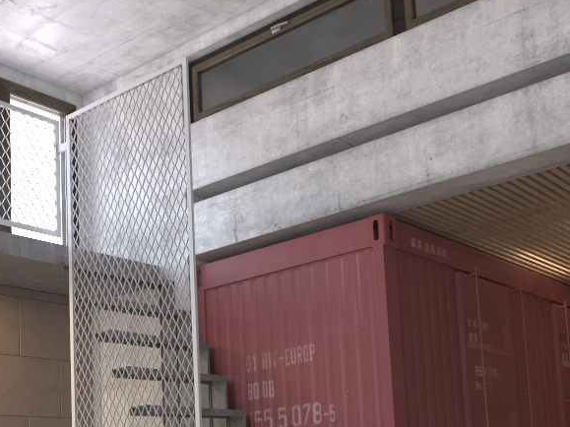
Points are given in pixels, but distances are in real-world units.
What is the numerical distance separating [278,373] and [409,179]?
5.90ft

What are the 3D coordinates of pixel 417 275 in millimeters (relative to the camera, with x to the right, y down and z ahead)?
(1001, 464, 6505)

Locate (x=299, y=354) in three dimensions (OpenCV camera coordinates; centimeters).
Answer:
(11, 106, 649)

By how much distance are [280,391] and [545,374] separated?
2.86 meters

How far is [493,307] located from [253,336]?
209 cm

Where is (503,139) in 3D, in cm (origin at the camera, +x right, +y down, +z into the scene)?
(139, -47, 560)

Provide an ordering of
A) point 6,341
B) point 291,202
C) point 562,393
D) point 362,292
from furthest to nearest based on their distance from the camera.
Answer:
point 562,393 → point 6,341 → point 291,202 → point 362,292

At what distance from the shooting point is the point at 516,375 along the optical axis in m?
7.44

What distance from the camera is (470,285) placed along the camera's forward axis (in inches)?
276

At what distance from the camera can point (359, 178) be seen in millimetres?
6305

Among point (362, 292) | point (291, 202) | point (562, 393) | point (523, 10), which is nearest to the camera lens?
point (523, 10)

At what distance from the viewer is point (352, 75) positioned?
21.5ft

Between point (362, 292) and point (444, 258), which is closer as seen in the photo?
point (362, 292)

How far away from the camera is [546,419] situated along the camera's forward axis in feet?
25.4

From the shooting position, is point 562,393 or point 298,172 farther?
point 562,393

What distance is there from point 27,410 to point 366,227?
3232 mm

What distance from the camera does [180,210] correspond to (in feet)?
24.7

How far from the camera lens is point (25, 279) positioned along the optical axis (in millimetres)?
7178

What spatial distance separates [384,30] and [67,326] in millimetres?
3652

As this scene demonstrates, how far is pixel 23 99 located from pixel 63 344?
7.40ft

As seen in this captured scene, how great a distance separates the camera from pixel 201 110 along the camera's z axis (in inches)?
304

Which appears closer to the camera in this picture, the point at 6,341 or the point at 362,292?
the point at 362,292

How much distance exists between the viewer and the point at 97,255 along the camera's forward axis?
7090 mm
